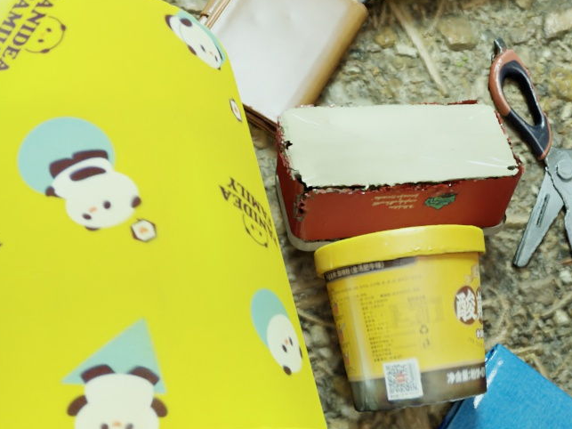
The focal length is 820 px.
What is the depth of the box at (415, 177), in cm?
59.0
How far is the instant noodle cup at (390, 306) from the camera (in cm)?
56.5
